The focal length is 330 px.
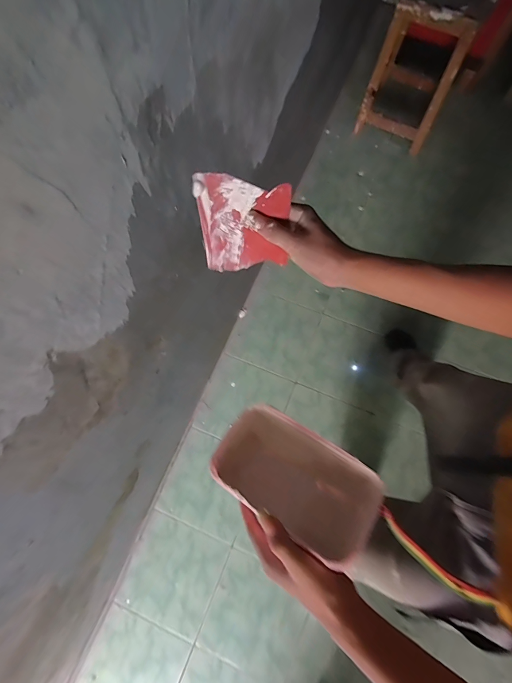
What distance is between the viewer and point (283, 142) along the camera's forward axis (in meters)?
1.022

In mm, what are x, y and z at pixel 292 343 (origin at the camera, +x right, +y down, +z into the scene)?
(144, 8, 1299)

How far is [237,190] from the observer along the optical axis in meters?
0.377

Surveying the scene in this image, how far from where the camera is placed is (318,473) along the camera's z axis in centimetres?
44.7

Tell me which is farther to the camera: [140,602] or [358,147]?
[358,147]

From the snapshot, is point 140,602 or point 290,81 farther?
point 140,602

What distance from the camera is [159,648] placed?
3.526ft

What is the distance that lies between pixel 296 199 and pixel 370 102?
1.624 feet

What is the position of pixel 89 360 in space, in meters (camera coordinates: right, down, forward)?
(-0.240, 0.027, 0.481)

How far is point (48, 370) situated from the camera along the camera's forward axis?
1.333 feet

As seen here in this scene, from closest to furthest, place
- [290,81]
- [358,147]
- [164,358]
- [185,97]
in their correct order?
[185,97], [164,358], [290,81], [358,147]

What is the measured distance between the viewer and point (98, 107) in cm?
33.1

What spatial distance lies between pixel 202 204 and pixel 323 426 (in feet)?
3.217

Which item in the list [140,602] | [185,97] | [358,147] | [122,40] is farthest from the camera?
[358,147]

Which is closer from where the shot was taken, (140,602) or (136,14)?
(136,14)

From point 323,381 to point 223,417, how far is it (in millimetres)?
397

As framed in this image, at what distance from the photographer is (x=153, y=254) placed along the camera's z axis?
0.541 metres

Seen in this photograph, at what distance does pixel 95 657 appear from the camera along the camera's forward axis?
3.419ft

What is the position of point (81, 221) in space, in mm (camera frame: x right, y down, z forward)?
(-191, -131, 365)

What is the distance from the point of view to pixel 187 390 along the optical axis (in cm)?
103.5

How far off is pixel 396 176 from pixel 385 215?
0.182m

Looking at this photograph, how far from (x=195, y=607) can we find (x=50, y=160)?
1290mm

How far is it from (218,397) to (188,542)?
491 mm
